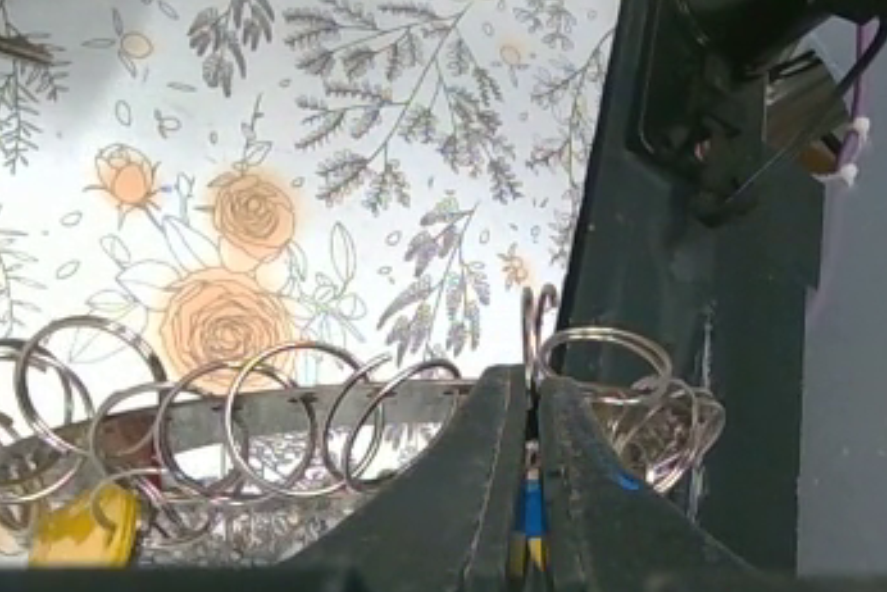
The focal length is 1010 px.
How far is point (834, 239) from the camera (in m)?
0.487
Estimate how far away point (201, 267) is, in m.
0.298
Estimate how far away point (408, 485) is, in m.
0.098
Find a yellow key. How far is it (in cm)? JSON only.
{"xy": [67, 539], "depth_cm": 24.8}
